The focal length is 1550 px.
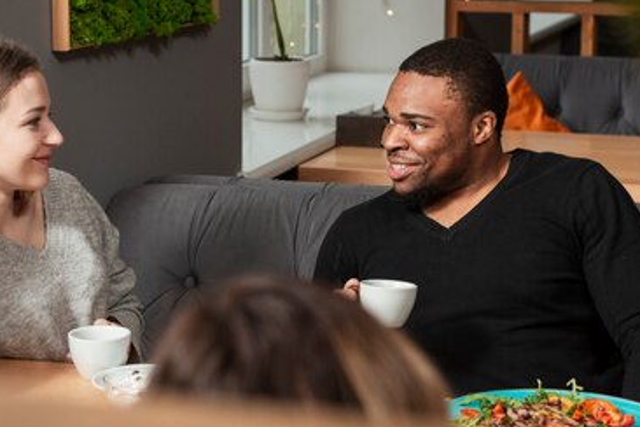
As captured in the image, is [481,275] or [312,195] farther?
[312,195]

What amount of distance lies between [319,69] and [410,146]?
12.0ft

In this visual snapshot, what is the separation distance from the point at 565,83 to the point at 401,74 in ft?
10.2

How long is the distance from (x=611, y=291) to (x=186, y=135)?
1.55m

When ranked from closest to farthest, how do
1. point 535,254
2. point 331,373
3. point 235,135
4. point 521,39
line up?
point 331,373 → point 535,254 → point 235,135 → point 521,39

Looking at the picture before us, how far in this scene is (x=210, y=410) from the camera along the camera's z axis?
0.46 meters

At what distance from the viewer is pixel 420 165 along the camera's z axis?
272 centimetres

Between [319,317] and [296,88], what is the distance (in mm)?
4203

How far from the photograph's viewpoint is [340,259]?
9.02 ft

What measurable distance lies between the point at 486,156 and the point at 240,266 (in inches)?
30.5

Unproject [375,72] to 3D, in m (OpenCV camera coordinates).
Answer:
(0.23, -0.58, 6.40)

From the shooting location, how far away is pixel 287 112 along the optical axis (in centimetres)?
492

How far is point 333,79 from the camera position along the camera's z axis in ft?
20.2

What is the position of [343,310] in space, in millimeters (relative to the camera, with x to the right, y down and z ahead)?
(11, 46, 742)

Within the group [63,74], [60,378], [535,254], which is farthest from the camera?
[63,74]

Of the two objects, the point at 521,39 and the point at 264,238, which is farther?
the point at 521,39

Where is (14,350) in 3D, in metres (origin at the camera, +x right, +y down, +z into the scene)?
(-0.49, 0.22, 2.48)

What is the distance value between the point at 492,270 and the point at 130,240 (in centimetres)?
104

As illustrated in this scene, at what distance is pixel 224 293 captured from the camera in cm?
75

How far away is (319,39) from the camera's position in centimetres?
633

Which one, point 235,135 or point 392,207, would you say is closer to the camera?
point 392,207

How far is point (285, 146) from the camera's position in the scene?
4389mm

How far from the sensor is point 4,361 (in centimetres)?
235
